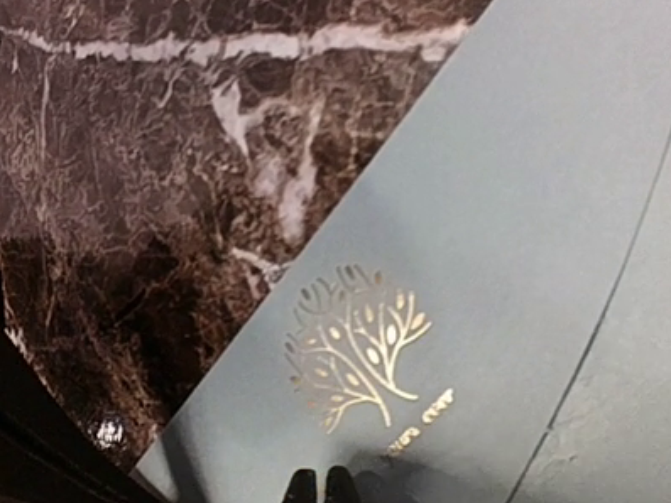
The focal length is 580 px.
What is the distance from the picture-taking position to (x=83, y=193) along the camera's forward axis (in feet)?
0.538

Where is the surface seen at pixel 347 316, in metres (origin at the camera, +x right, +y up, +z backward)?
(0.002, -0.011, -0.102)

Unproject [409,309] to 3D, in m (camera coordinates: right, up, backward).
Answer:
(0.012, -0.010, -0.094)

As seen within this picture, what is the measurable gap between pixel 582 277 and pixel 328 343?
0.046 metres

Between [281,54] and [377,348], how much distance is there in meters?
0.063

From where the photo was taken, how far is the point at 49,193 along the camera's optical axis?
180mm

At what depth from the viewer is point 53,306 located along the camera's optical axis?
17.4cm

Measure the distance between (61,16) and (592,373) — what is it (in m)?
0.206

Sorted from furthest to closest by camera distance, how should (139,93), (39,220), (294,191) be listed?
(39,220), (139,93), (294,191)

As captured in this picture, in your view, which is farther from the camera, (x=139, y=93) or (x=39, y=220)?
(x=39, y=220)

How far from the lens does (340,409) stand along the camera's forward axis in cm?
10.1

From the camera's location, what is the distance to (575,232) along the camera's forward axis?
0.255 feet

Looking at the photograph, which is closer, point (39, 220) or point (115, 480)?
point (115, 480)

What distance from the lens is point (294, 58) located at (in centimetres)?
11.4

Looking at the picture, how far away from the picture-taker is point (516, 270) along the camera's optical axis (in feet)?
0.273

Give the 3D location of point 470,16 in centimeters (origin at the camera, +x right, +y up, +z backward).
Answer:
(2.3, 3.9, -9.0)

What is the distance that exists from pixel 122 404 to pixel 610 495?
0.122 metres

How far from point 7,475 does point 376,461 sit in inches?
2.80

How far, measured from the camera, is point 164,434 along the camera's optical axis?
133mm

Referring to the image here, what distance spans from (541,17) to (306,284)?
0.062 m

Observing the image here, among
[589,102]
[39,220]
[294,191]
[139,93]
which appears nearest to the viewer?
[589,102]

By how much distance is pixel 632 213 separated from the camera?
0.238ft

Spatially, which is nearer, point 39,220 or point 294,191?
point 294,191
